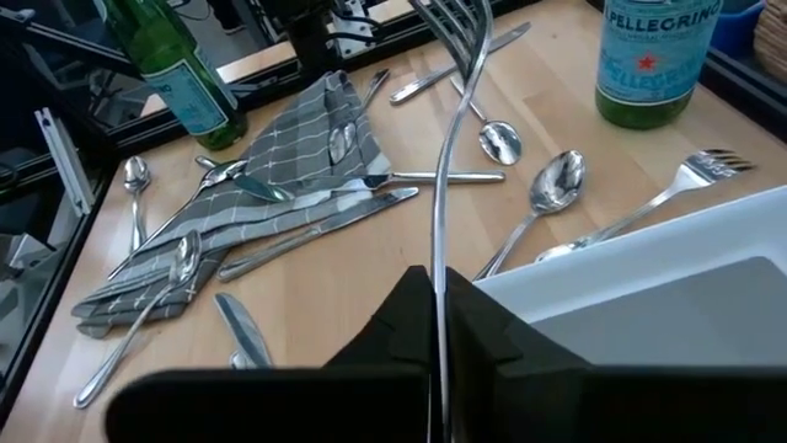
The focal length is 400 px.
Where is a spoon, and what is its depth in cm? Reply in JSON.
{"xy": [556, 188], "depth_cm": 33.9}
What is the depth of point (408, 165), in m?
0.424
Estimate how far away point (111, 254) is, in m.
0.477
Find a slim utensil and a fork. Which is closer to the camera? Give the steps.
Slim utensil: at (370, 207), depth ≈ 39.7 cm
Fork: at (708, 166), depth ≈ 30.1 cm
Compare the depths: 30.1 < 39.7
Closer to the camera: fork
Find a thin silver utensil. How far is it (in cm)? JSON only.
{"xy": [498, 137], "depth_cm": 40.6}
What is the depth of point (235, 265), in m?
0.398
